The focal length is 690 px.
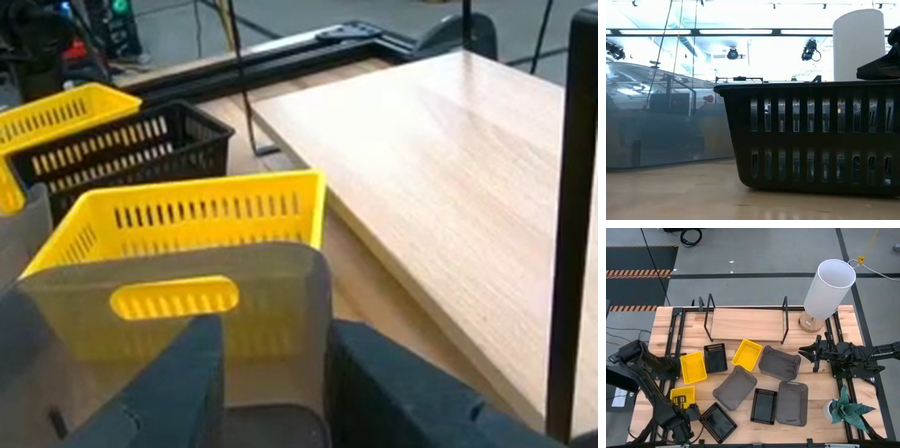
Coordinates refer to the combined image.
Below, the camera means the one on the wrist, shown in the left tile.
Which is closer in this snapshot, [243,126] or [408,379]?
[408,379]

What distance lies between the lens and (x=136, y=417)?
0.070 meters

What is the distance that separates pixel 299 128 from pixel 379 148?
0.074 m

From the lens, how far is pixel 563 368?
246 mm

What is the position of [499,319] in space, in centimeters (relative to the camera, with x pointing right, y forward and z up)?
(8.2, 29.7, -4.0)

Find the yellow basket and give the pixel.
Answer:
[178,229]

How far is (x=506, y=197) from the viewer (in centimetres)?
40.3

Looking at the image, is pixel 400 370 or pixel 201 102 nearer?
pixel 400 370

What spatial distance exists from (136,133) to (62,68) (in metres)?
0.174

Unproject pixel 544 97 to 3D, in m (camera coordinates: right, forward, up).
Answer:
(0.179, 0.532, 0.093)

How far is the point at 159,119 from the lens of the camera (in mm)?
574

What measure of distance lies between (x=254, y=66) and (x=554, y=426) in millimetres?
648

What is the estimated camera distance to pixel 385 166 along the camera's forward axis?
0.457 meters

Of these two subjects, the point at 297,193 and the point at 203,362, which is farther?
the point at 297,193

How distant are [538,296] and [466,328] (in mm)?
39

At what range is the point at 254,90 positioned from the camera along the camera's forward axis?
2.597 ft

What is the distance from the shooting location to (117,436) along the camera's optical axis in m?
0.066

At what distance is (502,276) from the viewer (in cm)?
32.7
